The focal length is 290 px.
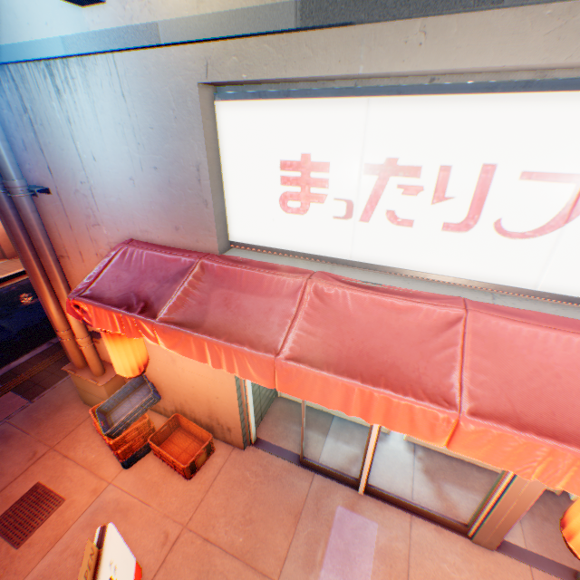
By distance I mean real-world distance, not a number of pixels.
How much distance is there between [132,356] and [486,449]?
398 centimetres

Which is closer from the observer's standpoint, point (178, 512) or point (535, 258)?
point (535, 258)

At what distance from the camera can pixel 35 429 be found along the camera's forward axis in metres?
5.55

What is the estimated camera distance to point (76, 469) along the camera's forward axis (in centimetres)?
490

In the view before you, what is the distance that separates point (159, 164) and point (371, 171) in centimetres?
218

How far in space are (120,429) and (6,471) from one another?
7.00ft

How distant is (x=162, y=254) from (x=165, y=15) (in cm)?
214

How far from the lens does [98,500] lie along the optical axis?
450 centimetres

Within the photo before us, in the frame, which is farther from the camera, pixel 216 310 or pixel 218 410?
pixel 218 410

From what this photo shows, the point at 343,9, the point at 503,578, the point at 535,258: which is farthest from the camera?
the point at 503,578

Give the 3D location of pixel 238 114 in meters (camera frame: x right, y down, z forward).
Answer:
(-0.48, -1.66, 2.74)

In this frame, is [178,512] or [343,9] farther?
[178,512]

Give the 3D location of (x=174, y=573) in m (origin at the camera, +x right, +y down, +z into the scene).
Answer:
(-1.51, 3.69, 3.78)

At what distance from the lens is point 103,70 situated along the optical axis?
9.29 ft

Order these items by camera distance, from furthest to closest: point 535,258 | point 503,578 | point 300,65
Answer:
point 503,578 > point 535,258 > point 300,65

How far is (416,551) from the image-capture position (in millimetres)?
3975

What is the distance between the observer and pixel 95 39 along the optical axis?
2719 millimetres

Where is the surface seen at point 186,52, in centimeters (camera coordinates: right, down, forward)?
(-88, -201, 245)

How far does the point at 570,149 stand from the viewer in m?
1.97

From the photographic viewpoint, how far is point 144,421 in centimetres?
485

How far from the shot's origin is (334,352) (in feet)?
7.89

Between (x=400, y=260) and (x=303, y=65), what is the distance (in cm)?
179

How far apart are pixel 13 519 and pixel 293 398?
4685mm
